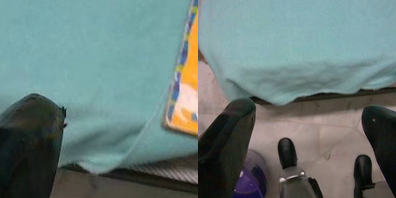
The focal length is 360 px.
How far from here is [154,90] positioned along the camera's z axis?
252 millimetres

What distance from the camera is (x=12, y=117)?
0.084 metres

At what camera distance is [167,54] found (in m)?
0.256

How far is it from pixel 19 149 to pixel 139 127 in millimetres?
187

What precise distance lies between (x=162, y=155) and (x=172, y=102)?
1.59 inches

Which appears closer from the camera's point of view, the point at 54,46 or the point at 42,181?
the point at 42,181

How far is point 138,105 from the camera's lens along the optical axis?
0.253 metres

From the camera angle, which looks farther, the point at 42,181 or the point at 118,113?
the point at 118,113

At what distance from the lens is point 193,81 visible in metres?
0.249

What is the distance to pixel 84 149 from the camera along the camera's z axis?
0.270 m

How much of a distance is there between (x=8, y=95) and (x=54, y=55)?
0.138ft

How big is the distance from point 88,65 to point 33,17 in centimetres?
6.0

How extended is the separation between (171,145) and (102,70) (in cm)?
7.2

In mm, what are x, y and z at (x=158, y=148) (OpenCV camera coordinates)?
(42, 35, 256)

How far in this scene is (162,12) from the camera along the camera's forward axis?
0.266 m

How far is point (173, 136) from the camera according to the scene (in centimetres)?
25.1

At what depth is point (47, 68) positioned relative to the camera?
0.270 meters

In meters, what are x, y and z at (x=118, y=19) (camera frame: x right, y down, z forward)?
(0.015, -0.059, 0.271)

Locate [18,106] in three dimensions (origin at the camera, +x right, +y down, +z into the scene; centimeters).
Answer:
(-1.9, 0.2, 9.2)

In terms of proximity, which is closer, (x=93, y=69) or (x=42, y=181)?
(x=42, y=181)

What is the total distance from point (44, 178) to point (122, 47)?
0.187m
